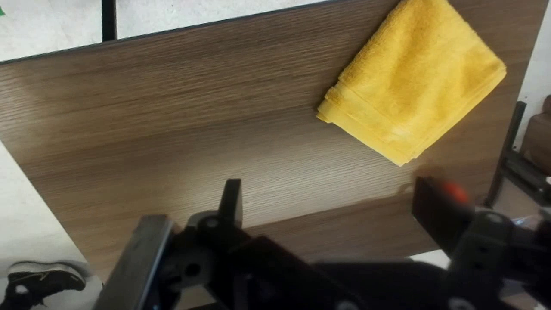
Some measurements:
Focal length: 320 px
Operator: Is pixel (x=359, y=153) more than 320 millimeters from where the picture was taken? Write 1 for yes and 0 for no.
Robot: 1
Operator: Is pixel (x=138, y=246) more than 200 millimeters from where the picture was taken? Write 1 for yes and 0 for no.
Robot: 0
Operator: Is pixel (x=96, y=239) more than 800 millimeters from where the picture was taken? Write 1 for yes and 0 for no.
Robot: 0
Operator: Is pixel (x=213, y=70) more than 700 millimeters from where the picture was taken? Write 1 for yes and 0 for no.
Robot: 0
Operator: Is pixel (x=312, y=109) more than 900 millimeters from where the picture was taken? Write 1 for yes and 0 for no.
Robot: 0
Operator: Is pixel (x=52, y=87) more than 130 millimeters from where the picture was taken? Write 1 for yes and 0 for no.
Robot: 1
